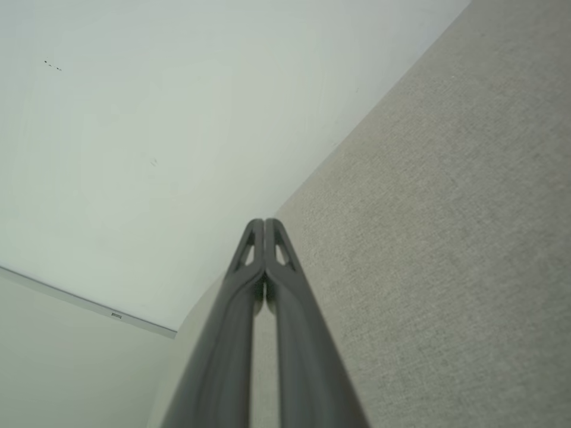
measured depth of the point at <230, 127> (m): 0.611
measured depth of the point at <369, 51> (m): 0.522
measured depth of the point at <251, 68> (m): 0.540
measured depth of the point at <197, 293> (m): 0.975
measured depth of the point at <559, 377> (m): 0.135
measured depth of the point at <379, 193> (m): 0.293
